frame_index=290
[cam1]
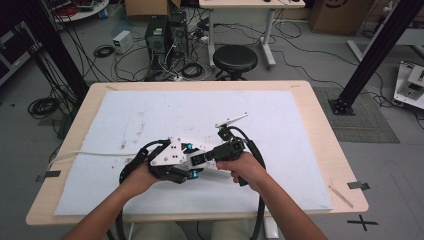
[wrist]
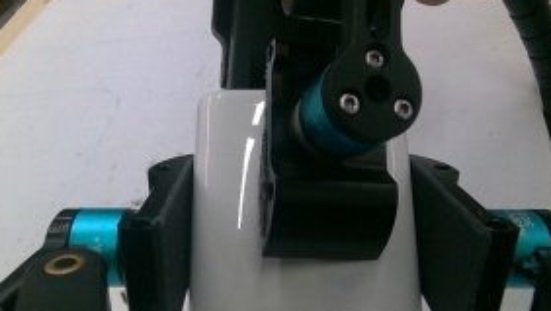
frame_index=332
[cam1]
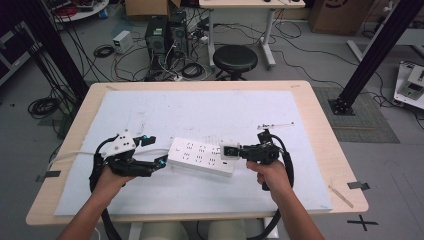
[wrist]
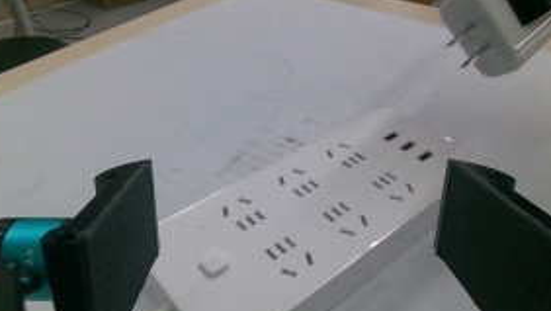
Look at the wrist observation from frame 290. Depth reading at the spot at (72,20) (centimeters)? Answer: 48.2 cm.
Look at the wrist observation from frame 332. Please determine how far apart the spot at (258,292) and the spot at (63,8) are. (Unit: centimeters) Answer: Estimated: 283.3 cm.
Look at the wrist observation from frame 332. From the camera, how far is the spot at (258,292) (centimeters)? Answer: 19.6 cm from the camera.
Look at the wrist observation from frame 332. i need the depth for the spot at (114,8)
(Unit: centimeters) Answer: Depth: 257.9 cm.
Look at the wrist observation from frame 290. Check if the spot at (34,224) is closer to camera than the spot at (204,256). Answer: No
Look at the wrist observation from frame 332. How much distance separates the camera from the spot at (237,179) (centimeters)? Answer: 30.5 cm from the camera.
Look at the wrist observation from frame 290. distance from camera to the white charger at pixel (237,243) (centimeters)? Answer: 8.9 cm from the camera.
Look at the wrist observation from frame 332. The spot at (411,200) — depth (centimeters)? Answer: It's 24.9 cm away.
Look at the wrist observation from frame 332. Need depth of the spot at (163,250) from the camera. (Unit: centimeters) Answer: Estimated at 21.3 cm.
